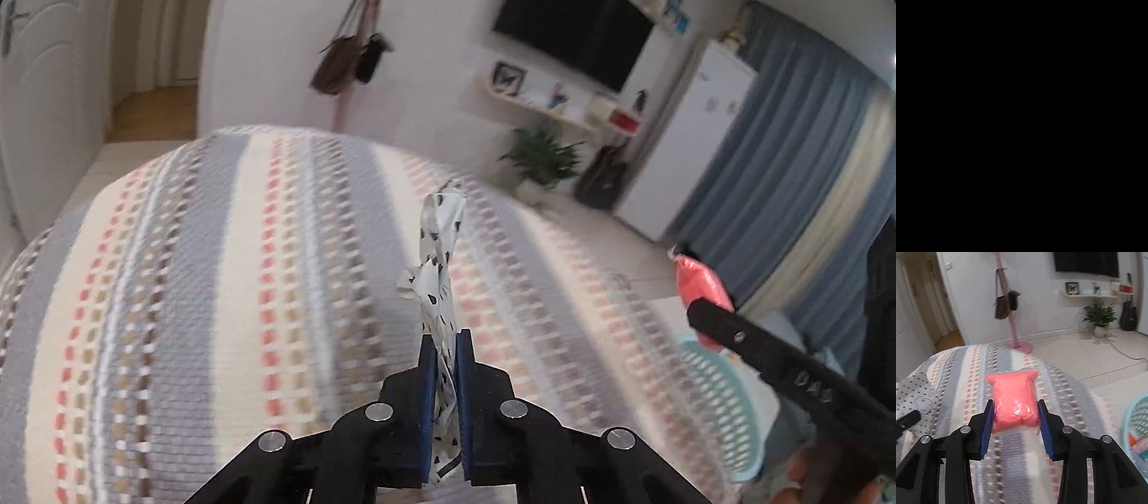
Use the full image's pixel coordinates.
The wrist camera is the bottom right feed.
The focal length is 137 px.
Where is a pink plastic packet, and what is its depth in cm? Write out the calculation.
Location: (1015, 398)
Edge pixels: (993, 402), (1037, 401)
Apparent size = √((1037 - 993)² + (402 - 401)²) = 44 px
Actual size ≈ 3.6 cm
Depth = focal length · actual size / apparent size = 137 · 3.6 / 44 = 11.2 cm
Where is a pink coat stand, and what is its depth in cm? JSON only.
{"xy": [1012, 327], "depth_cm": 154.4}
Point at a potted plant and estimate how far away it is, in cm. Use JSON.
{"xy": [1099, 316], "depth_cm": 143.4}
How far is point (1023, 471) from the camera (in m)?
0.14
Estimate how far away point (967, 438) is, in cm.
7.0
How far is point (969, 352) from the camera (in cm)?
35.2
